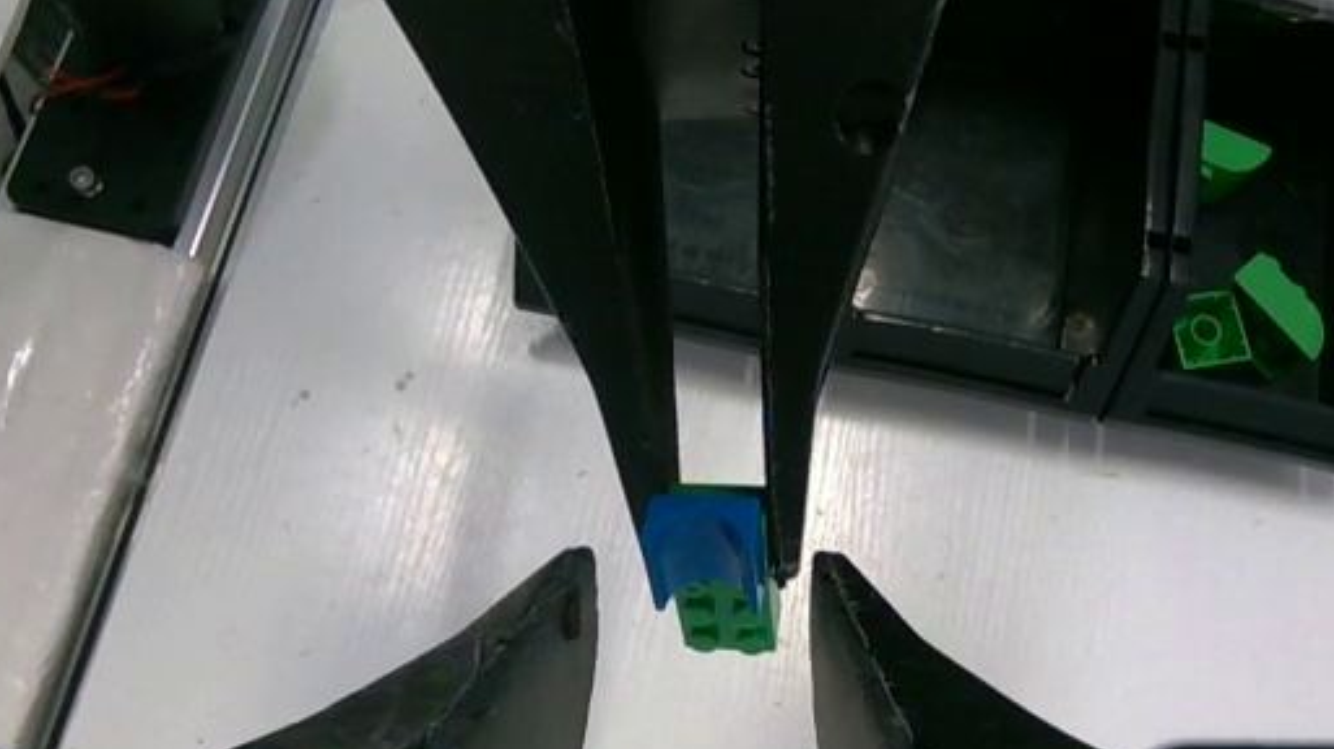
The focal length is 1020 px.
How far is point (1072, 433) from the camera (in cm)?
44.0
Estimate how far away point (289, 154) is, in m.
0.448
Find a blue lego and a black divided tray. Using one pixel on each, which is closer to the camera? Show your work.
Blue lego: pixel (706, 531), depth ≈ 14.7 cm
Black divided tray: pixel (1046, 243), depth ≈ 45.8 cm
Compare the depths: 14.7 < 45.8
Closer to the camera: blue lego
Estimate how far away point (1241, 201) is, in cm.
47.2
